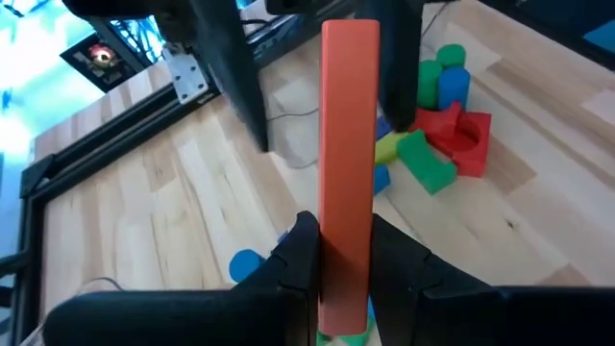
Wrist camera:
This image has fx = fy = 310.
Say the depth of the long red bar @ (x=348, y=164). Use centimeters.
around 8.4 cm
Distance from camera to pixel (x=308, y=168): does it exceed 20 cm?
yes
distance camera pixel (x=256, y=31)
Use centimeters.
around 49.6 cm
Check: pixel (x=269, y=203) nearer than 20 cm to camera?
no
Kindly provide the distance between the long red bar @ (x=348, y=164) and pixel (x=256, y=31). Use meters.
around 0.482 m
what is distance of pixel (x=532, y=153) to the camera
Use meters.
around 0.314 m
